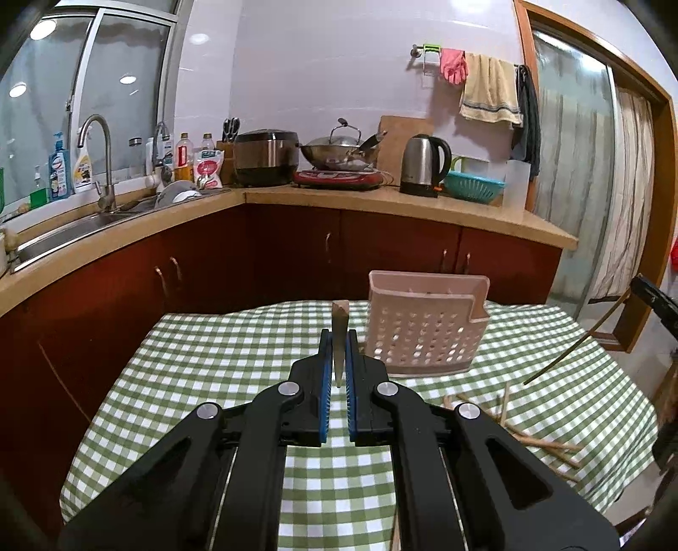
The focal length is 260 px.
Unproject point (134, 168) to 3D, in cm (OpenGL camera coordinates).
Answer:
(-98.2, 50.3, -88.9)

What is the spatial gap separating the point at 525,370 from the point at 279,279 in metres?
0.821

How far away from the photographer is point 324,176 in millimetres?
872

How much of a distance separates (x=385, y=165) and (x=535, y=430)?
3.832 feet

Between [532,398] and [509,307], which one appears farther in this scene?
[509,307]

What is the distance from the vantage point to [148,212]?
1.782ft

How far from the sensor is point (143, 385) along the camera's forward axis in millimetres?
293

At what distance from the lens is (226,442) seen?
5.7cm

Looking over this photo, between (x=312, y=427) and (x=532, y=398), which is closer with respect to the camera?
(x=312, y=427)

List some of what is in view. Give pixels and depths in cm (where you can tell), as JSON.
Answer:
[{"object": "pink basket", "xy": [423, 326], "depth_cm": 32.7}, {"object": "dark window", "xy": [106, 85]}, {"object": "checked table", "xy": [203, 373], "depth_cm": 34.4}]

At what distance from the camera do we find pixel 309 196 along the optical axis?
78.2cm

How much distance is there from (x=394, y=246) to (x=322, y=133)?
0.829 meters

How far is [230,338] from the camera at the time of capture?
432mm

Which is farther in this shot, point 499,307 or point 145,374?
point 499,307

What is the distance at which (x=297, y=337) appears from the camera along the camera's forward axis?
0.449 m

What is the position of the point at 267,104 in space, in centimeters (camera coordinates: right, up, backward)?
(-41.3, 97.3, -122.9)

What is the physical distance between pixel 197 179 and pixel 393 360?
3.436 ft

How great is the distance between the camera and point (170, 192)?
0.737m
